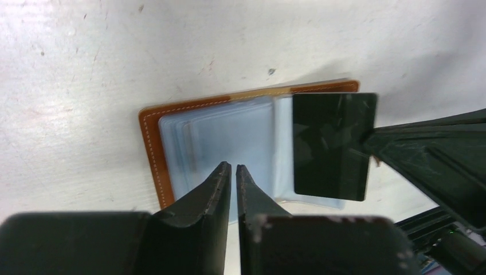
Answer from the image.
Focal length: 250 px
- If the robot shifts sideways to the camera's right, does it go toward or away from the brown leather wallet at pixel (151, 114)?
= away from
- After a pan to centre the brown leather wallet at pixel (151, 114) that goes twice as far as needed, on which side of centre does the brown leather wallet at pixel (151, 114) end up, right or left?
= right
